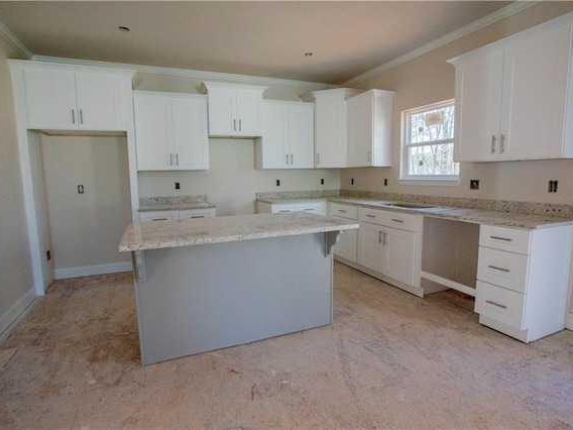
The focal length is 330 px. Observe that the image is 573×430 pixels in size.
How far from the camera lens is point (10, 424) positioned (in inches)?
67.1

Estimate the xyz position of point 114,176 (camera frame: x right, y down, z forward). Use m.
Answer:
(-2.20, -0.50, 4.19)

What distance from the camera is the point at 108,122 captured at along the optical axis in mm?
3677

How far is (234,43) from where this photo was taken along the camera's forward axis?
139 inches

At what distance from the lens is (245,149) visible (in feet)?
15.9

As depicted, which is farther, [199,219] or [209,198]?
[209,198]

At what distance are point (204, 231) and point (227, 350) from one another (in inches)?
35.9

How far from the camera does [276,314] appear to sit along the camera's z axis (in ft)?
8.46

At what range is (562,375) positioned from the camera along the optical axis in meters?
2.06

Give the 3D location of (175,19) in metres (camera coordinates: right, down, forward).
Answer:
(-1.00, -1.76, 2.95)

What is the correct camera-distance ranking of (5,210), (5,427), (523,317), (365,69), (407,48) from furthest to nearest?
1. (365,69)
2. (407,48)
3. (5,210)
4. (523,317)
5. (5,427)

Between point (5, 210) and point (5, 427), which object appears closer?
point (5, 427)

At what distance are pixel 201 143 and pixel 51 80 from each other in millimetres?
1650

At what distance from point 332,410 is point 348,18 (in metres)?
3.10

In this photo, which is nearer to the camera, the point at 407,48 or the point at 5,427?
the point at 5,427

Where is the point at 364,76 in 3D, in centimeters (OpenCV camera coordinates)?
(112, -199, 472)

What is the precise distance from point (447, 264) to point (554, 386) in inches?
63.7

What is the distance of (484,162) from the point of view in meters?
3.05

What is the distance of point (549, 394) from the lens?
1895mm

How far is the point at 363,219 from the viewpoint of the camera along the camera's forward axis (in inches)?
159

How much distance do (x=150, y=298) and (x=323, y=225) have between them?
1.28 m

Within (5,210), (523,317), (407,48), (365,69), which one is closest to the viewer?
(523,317)

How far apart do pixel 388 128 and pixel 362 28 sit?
140cm
